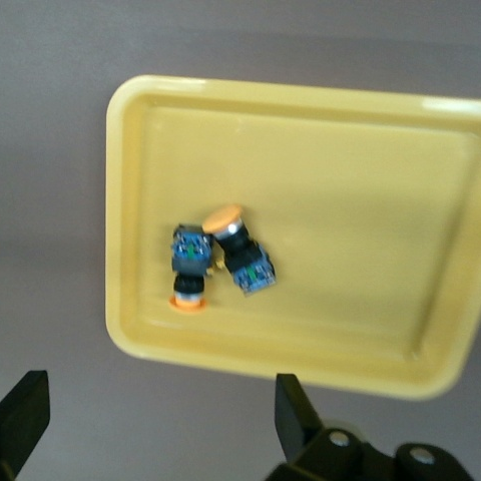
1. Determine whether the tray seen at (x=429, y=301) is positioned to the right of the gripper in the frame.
Yes
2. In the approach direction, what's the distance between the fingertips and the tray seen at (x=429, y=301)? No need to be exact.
About 8 in
